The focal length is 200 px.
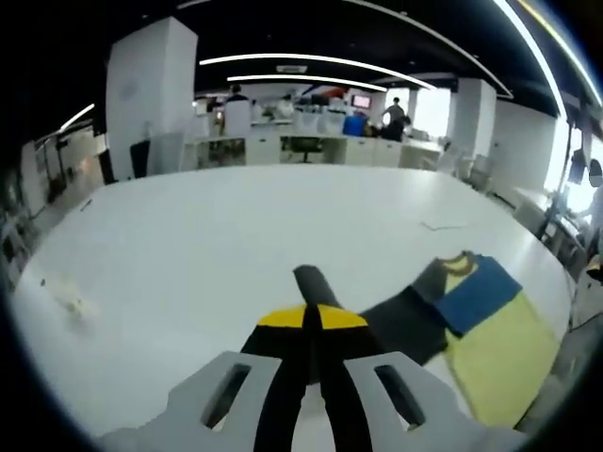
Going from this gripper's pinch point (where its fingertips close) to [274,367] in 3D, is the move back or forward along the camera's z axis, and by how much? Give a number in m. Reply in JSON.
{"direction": "back", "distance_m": 0.073}

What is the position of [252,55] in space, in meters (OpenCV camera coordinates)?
(-1.338, -3.848, 3.293)

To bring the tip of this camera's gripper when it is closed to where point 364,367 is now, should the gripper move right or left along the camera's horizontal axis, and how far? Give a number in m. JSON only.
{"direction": "right", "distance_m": 0.020}

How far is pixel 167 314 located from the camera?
0.789ft

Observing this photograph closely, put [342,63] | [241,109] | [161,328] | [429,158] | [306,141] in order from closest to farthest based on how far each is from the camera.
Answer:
[161,328] < [241,109] < [429,158] < [306,141] < [342,63]

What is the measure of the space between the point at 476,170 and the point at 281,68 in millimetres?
5827

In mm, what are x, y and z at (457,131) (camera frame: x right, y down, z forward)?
(3343, -2028, 3260)

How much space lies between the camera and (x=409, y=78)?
4.119 meters

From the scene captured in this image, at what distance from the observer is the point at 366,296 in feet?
1.038

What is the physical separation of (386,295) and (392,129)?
2775mm

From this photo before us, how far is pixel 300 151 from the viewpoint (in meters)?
3.187

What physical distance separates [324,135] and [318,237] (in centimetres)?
200.8

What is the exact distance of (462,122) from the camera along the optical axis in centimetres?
304.9

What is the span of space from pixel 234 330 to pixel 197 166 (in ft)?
8.794

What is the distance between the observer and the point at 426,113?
189.13 inches

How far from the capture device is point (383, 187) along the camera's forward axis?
772 millimetres

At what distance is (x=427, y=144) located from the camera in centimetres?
314.7

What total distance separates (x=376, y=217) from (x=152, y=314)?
58.7 cm

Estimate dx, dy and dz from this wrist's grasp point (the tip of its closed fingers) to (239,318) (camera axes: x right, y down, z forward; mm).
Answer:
(-103, 97, 139)

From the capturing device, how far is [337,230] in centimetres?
48.9

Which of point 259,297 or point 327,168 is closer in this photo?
point 259,297

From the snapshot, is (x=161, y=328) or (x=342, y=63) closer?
(x=161, y=328)

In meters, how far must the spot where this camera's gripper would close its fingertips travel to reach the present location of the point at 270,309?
0.191

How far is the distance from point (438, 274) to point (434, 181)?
0.817m

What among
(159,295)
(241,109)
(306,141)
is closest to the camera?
(159,295)

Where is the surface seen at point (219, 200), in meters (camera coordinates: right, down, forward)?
(-0.293, -0.067, 0.598)

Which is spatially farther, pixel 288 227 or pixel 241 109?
pixel 241 109
